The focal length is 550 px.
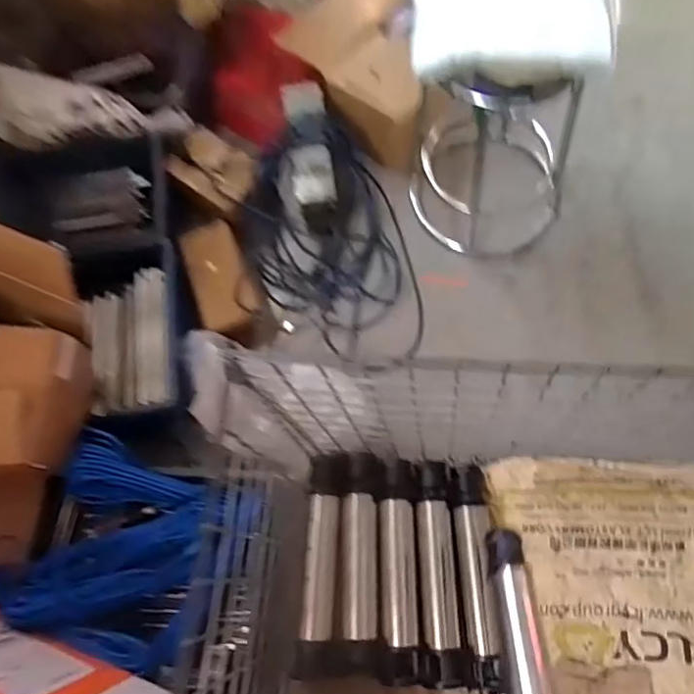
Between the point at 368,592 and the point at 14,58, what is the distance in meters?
1.884

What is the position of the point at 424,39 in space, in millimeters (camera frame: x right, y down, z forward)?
(141, -531, 996)

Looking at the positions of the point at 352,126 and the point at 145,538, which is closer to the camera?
the point at 145,538

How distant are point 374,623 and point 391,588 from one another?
0.061 m

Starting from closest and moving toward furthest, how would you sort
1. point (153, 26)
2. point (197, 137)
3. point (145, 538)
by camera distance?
point (145, 538) < point (197, 137) < point (153, 26)

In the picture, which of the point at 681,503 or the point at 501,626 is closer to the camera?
the point at 501,626

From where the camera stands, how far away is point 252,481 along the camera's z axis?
92.9cm

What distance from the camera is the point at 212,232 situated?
1.373 m

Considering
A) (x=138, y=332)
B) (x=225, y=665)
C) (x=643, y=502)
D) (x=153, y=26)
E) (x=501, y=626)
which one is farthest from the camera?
(x=153, y=26)

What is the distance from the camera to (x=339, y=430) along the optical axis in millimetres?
1019

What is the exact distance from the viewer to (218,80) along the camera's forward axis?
5.138 feet

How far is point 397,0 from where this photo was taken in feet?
4.705

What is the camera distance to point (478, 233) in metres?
1.430

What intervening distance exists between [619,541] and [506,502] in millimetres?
210

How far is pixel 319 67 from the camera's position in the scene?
4.744 feet

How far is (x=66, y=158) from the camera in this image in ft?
5.197

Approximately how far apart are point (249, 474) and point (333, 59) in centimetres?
107.1

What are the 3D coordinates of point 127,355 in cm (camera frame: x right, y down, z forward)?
(-49.0, 2.4, 132.2)

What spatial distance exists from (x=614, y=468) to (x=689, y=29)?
1499 mm

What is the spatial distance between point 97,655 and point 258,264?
2.923ft

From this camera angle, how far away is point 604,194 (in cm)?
140.1

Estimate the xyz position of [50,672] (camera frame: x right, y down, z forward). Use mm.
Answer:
(-447, 498, 859)

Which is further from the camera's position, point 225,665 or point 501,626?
point 225,665
